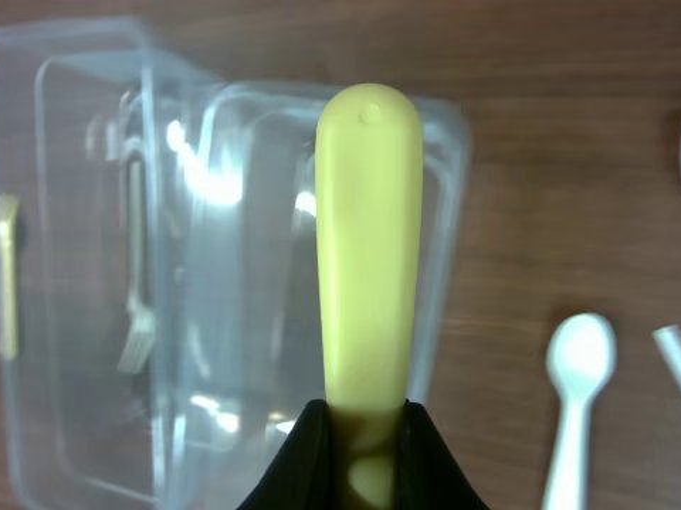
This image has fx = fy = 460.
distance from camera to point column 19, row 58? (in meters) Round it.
about 0.41 m
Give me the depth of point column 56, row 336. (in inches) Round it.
about 17 in
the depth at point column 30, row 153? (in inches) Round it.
about 16 in
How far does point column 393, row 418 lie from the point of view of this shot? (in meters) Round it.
about 0.09 m
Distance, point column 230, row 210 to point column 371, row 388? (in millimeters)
about 284 mm
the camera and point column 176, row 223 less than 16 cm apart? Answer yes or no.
no
